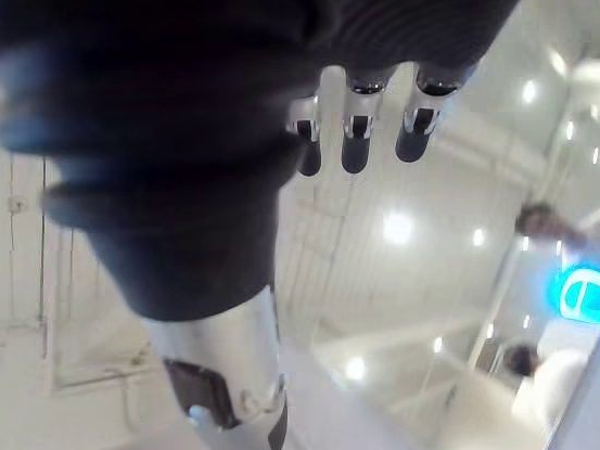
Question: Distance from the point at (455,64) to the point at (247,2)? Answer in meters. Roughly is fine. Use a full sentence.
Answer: Taking depth into account, the point at (247,2) and the point at (455,64) are 0.06 m apart.

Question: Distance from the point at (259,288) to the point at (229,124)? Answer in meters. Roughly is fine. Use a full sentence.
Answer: Taking depth into account, the point at (229,124) and the point at (259,288) are 0.03 m apart.

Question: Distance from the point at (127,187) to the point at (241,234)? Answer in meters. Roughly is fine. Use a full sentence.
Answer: Taking depth into account, the point at (241,234) and the point at (127,187) are 0.02 m apart.

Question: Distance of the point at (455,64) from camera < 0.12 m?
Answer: Yes.

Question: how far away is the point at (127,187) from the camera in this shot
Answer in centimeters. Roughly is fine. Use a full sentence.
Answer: The camera is separated from the point at (127,187) by 5 cm.

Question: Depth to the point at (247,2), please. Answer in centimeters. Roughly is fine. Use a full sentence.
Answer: From the viewpoint of this photo, the point at (247,2) is 4 cm away.

